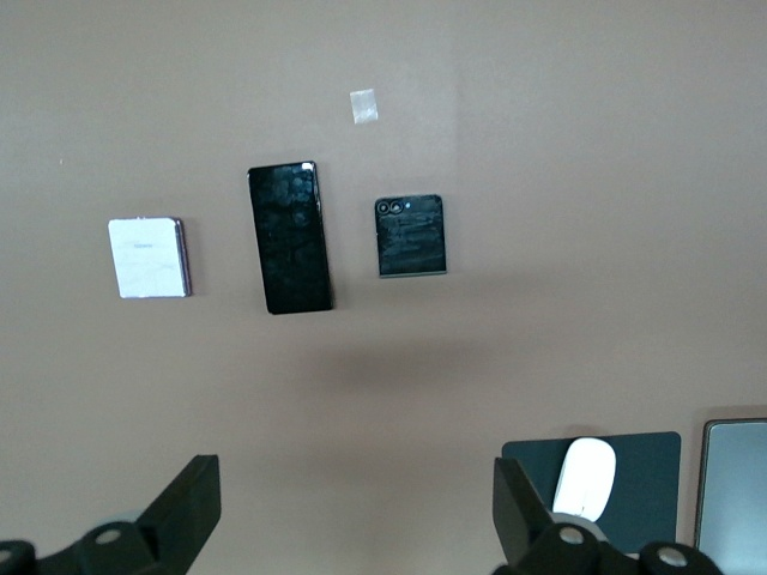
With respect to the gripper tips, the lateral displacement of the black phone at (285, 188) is 9.4cm to the left.
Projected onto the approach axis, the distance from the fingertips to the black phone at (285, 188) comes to 32.3cm.
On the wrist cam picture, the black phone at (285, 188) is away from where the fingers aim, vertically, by 14.1cm up.
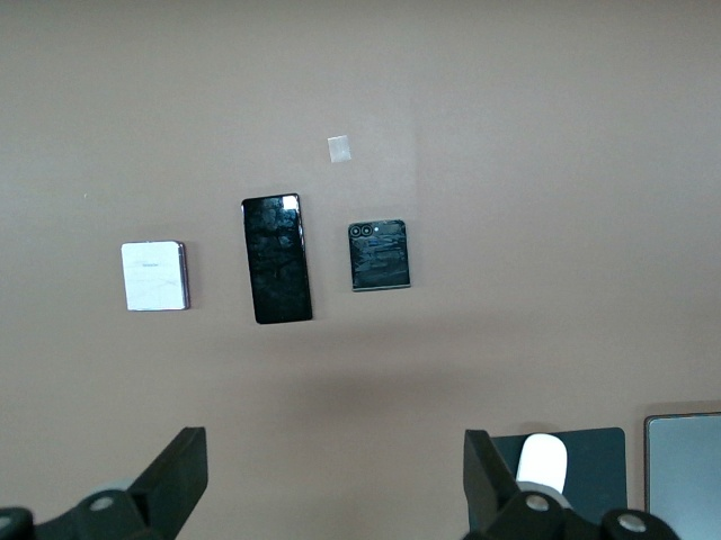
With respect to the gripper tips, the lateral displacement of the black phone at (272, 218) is 10.2cm to the left.
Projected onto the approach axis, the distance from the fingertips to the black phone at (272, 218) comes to 37.6cm.
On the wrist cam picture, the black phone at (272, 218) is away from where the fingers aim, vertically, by 9.8cm up.
